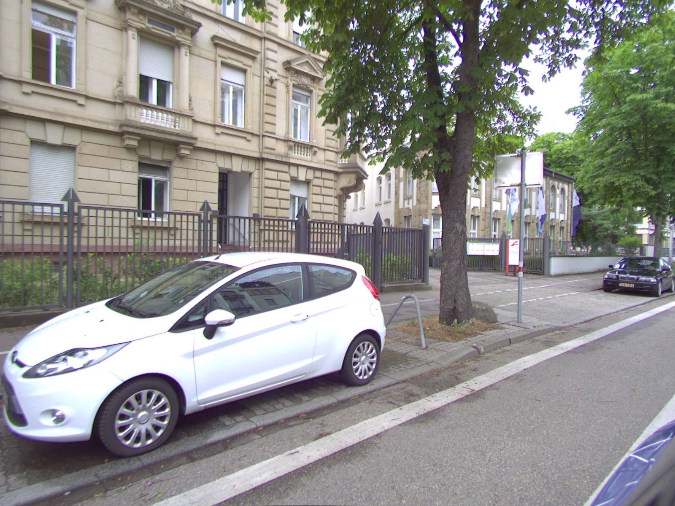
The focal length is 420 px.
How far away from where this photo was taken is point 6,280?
7661 mm

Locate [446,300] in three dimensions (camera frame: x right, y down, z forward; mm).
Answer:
(1936, 810, 7689)

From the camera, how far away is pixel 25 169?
36.2ft

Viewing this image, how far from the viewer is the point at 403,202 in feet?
102

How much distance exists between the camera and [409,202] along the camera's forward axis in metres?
30.3

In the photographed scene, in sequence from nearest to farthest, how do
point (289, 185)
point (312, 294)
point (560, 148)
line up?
point (312, 294) → point (289, 185) → point (560, 148)

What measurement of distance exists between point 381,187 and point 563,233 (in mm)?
18605

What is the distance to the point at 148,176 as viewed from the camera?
1367cm

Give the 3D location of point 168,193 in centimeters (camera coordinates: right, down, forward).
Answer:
(-592, -200, 1419)

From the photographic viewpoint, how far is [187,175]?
14.4 meters

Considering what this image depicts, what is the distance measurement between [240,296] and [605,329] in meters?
7.35

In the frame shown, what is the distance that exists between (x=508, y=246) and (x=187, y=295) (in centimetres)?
2006

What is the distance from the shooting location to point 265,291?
4.97 metres

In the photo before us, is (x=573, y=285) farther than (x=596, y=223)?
No

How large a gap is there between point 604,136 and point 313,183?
48.0ft

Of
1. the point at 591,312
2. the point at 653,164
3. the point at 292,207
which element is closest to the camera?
the point at 591,312

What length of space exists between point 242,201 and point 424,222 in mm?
7393

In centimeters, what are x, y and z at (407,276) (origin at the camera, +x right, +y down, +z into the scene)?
(240, 78, 1473)

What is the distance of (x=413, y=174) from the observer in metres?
7.97

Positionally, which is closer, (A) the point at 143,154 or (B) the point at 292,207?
(A) the point at 143,154

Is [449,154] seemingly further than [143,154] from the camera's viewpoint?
No

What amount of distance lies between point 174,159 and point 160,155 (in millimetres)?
501

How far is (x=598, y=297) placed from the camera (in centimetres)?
1437
